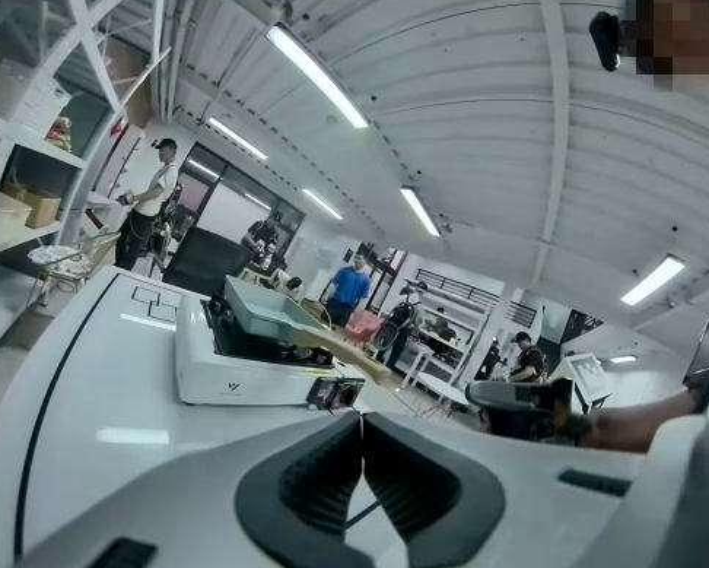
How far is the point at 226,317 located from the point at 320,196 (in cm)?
456.8

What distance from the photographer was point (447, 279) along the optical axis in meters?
4.555

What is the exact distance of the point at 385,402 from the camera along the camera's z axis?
8.181ft

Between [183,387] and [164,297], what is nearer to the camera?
[183,387]

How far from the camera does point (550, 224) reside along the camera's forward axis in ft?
6.645

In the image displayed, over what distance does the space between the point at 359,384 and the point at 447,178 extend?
301.9 cm

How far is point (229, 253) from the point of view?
1343mm

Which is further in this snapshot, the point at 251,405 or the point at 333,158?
the point at 333,158

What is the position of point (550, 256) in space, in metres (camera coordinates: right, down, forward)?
(2.887, -0.485, 2.613)

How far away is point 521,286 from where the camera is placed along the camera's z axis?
3579mm

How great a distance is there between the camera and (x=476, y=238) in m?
3.577

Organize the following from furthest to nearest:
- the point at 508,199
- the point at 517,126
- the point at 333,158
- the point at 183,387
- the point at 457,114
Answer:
the point at 333,158
the point at 508,199
the point at 457,114
the point at 517,126
the point at 183,387

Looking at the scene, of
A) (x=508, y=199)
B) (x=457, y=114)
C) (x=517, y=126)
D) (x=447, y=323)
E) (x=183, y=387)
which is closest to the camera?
(x=183, y=387)

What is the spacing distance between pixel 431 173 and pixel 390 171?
0.541 m

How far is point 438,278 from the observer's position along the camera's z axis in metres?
4.632

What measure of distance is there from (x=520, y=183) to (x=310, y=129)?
2.862 m

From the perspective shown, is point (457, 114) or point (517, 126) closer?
point (517, 126)

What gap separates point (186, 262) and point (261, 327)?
1252 millimetres

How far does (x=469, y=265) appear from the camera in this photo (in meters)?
4.173

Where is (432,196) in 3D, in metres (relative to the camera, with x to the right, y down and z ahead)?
(1.192, -1.377, 3.230)

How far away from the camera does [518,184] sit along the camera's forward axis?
2028 millimetres

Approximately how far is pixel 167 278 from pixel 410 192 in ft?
8.827

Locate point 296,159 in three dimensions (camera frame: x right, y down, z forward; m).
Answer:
(-1.079, -2.344, 3.871)
